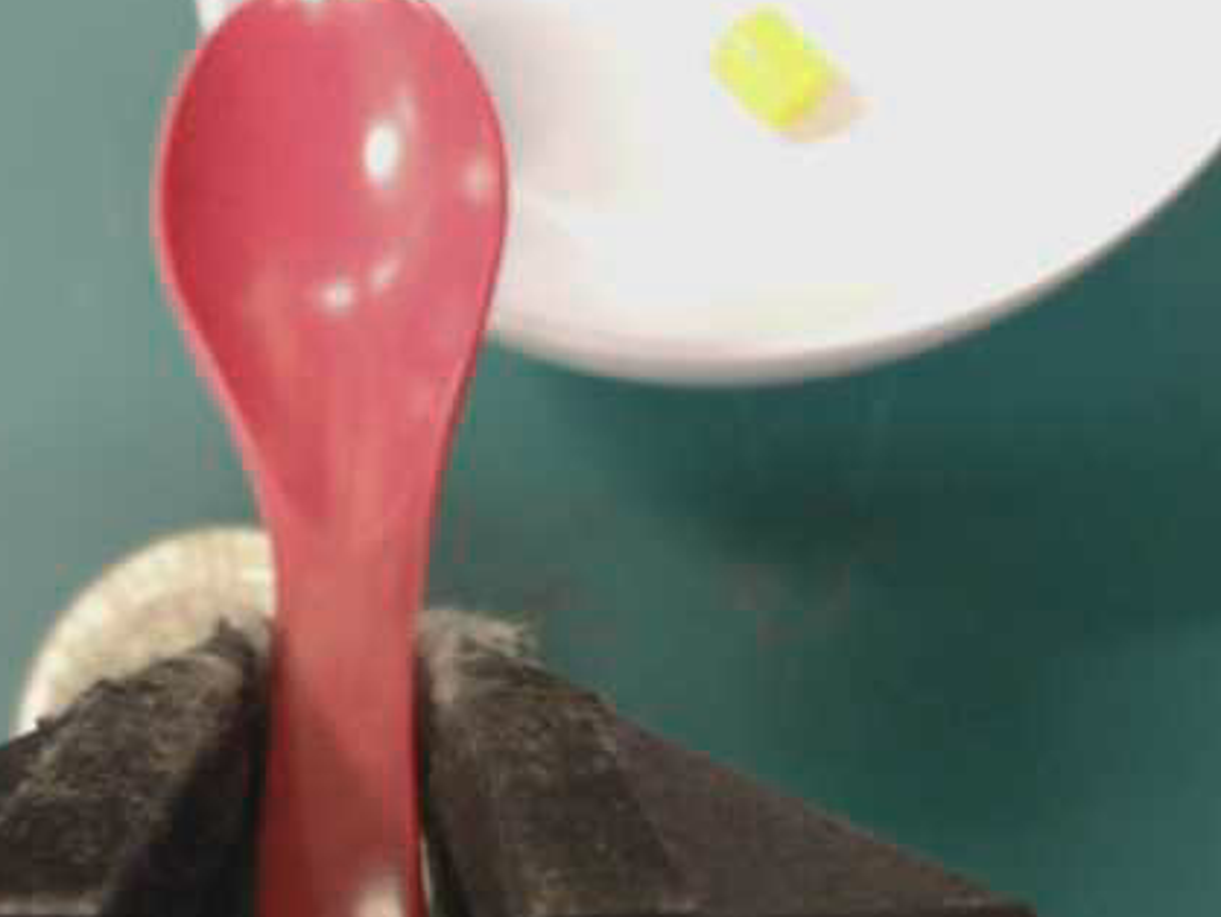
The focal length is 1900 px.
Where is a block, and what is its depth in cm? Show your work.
Location: (769, 62)
Endpoints: (731, 27), (814, 110)
Apparent size = √((814 - 731)² + (110 - 27)²) = 117 px
Physical size ≈ 1.9 cm
Depth = focal length × physical size / apparent size = 1900 × 1.9 / 117 = 30.9 cm
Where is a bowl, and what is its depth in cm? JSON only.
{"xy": [909, 127], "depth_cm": 30.4}
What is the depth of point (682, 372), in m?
0.25
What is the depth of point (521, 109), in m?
0.32
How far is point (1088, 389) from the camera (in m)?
0.30
